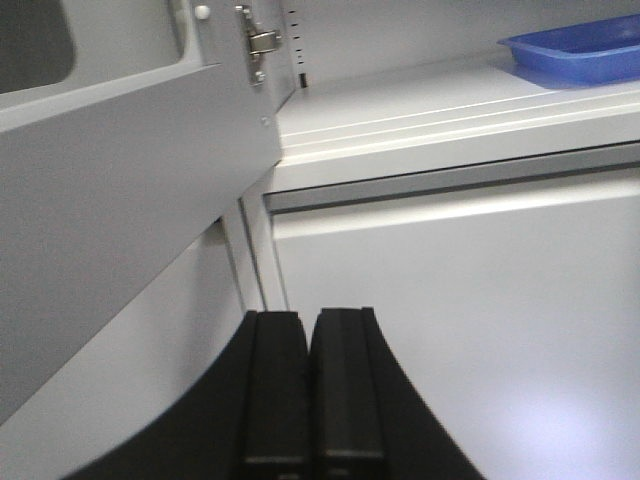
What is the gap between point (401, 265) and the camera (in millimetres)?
454

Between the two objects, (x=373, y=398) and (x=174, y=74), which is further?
(x=174, y=74)

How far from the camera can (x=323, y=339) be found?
10.0 centimetres

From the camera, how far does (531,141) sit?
1.320 ft

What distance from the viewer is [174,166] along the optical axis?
25.6cm

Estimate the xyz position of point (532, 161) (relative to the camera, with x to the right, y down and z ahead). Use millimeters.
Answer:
(184, -46, 408)

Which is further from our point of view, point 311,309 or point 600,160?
point 311,309

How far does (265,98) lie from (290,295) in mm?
189

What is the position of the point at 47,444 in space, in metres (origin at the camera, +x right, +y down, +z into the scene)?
(-0.314, 0.274, 0.597)

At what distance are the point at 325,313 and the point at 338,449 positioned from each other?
1.68 inches

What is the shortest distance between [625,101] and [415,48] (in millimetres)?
446

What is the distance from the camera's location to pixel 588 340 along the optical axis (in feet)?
1.501

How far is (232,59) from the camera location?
0.348 meters

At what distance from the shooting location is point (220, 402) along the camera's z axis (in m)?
0.080

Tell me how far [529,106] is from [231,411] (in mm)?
420

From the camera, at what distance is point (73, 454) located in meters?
0.596

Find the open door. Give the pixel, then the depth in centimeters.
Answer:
[121,180], 21.2 centimeters

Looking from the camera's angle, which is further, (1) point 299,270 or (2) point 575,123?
(1) point 299,270
